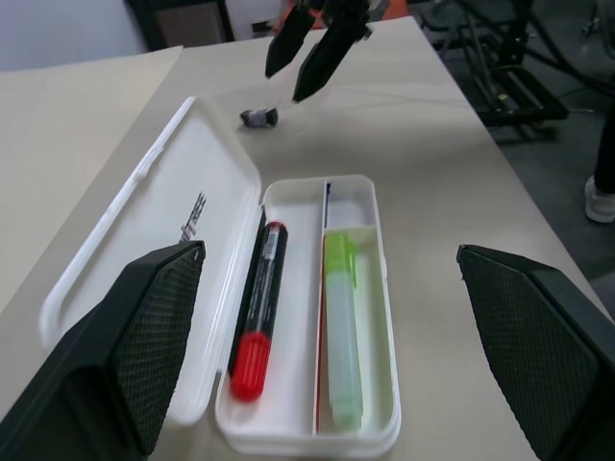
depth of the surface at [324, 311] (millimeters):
226
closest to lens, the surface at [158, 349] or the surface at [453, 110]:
surface at [158, 349]
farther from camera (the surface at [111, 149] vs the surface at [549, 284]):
surface at [111, 149]
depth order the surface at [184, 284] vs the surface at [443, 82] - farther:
surface at [443, 82]
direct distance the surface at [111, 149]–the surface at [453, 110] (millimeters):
365
